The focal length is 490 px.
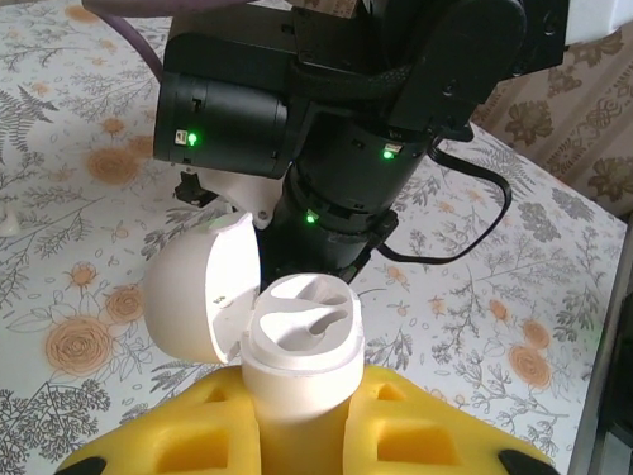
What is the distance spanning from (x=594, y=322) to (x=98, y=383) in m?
0.462

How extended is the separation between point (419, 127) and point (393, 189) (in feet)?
0.162

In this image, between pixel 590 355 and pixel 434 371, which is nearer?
pixel 434 371

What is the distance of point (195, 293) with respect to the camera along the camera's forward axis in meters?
0.074

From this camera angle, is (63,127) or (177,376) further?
(63,127)

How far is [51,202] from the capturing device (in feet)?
1.223

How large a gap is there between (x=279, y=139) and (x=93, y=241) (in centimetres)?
22.4

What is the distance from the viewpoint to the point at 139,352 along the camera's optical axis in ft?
1.054

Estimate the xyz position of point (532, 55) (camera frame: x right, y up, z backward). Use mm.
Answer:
(79, 67, -182)

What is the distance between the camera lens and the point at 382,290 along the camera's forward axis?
0.435 meters

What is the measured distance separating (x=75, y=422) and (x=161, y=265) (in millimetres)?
253

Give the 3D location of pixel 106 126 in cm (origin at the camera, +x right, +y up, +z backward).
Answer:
(-19.8, 10.5, -45.1)

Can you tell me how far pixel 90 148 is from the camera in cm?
42.4

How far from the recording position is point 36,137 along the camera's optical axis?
410mm

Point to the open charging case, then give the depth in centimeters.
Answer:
(301, 350), 8.2 centimeters

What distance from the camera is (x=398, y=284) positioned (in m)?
0.447

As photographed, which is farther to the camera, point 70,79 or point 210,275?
point 70,79

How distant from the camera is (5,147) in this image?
0.391 metres
